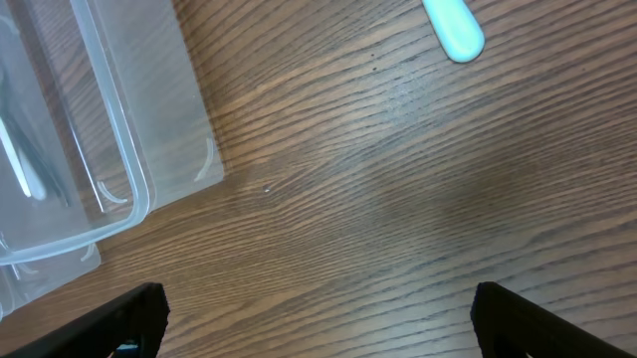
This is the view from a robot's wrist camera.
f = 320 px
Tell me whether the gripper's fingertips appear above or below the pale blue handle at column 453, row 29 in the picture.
below
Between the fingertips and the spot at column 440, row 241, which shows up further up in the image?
the spot at column 440, row 241
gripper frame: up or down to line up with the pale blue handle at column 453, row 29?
up
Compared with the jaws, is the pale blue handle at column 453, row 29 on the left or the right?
right
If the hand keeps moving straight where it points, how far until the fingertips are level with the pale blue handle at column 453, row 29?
about 14.3cm
